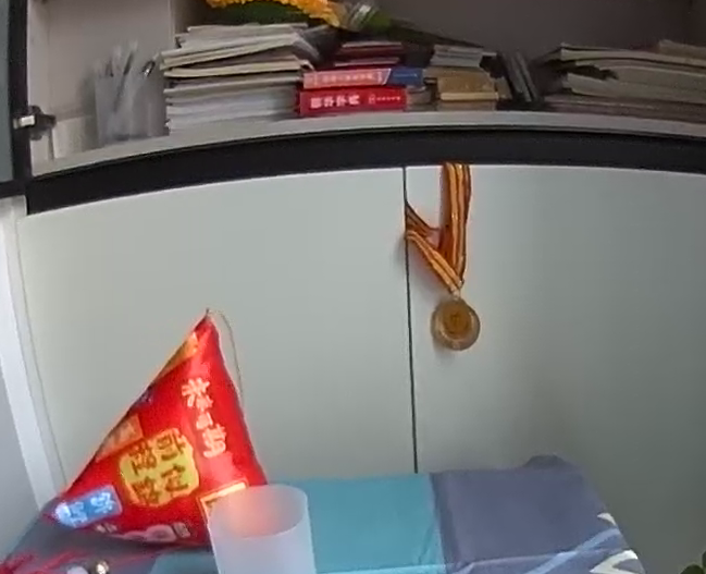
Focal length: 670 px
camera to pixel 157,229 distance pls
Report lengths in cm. About 83.1 centimetres
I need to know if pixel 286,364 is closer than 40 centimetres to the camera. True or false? False
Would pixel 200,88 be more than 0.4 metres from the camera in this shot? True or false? True
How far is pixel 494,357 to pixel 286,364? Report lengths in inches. About 10.5 inches
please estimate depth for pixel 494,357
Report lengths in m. About 0.841 metres
